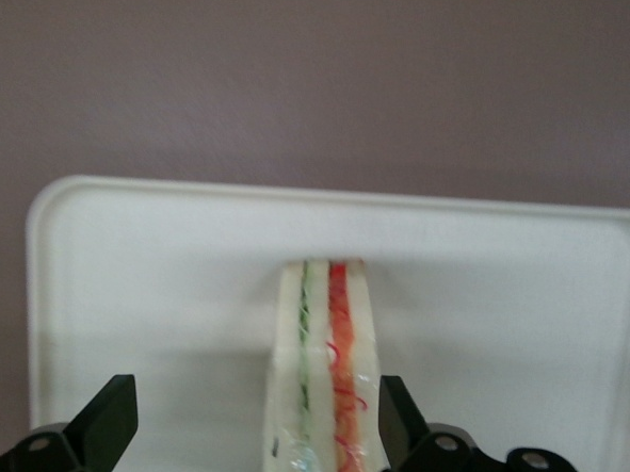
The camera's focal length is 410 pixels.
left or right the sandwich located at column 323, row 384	right
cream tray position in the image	column 140, row 287
